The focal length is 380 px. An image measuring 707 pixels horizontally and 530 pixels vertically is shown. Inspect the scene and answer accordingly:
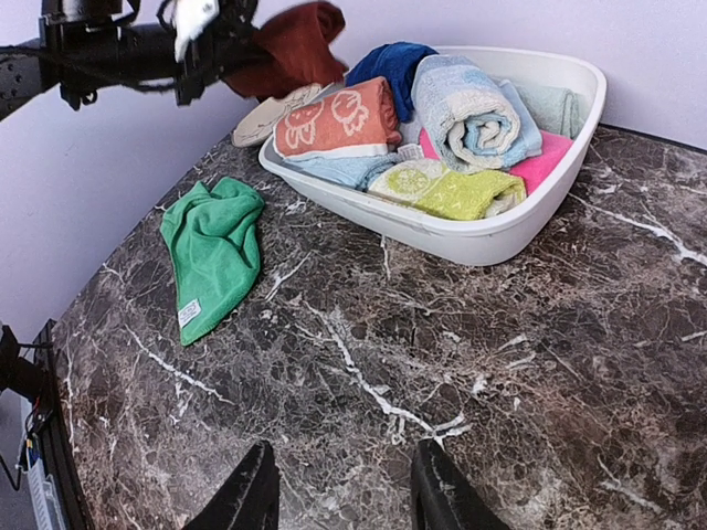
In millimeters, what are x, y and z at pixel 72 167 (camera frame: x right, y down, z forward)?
(-550, -200, 617)

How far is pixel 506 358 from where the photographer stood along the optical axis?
0.827 feet

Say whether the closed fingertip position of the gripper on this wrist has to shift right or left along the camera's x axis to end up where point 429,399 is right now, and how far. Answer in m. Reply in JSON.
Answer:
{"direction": "right", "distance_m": 0.062}

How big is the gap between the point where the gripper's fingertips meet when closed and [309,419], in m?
0.21

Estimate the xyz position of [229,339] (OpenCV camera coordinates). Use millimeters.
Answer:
(-120, 78, 384)

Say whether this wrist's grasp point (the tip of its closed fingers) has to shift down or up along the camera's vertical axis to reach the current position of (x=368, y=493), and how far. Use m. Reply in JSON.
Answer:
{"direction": "down", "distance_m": 0.107}

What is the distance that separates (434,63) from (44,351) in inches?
31.20

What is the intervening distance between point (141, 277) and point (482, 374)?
1.718ft

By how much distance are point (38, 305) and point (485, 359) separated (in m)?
0.86

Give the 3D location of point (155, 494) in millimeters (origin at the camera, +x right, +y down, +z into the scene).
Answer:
(-185, 225, 295)

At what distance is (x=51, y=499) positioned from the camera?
331 mm

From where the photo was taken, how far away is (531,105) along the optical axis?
323mm

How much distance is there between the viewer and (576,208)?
0.980ft

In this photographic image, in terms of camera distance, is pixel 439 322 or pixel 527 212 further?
pixel 439 322

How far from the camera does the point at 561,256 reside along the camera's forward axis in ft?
0.92

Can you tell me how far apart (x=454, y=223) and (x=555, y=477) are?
182 millimetres

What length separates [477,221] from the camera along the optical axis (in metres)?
0.24

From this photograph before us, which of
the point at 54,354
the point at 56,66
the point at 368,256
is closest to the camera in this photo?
the point at 56,66

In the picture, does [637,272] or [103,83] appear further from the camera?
[103,83]

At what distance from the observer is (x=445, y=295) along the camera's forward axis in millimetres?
308

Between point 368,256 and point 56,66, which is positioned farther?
point 368,256

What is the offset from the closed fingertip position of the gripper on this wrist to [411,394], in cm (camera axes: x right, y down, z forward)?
(5.0, 4.4, 17.4)

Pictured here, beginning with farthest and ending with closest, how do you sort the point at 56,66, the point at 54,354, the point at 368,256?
the point at 54,354 > the point at 368,256 > the point at 56,66

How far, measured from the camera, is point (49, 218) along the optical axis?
2.008 feet

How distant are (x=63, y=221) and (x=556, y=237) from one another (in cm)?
84.1

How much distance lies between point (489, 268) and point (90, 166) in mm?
758

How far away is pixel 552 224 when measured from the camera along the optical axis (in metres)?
0.30
